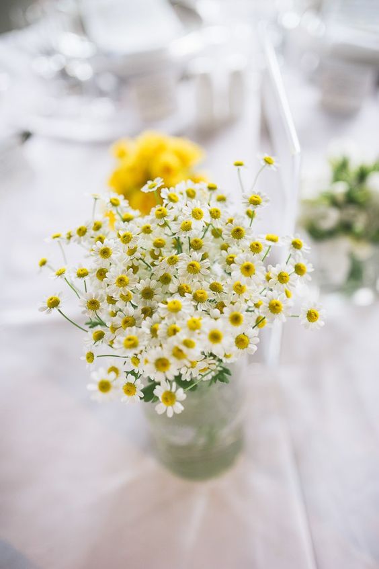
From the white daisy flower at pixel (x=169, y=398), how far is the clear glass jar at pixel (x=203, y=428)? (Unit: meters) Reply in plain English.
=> A straight line from the white daisy flower at pixel (x=169, y=398) to the clear glass jar at pixel (x=203, y=428) would be 0.107 metres long.
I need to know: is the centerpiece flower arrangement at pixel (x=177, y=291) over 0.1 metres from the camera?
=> yes
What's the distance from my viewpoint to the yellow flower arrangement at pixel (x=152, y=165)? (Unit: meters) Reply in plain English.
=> The camera's distance to the yellow flower arrangement at pixel (x=152, y=165) comes out to 0.570 metres.
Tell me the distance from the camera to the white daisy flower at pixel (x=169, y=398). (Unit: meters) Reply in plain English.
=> The camera's distance to the white daisy flower at pixel (x=169, y=398) comes out to 0.329 metres.
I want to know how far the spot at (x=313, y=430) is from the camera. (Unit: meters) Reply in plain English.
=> From the viewpoint of this photo, the spot at (x=313, y=430) is 0.504 metres away.
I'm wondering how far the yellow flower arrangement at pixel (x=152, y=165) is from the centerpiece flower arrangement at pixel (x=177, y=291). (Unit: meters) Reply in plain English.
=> The real-world distance between the centerpiece flower arrangement at pixel (x=177, y=291) and the yellow flower arrangement at pixel (x=152, y=165) is approximately 0.263 metres.
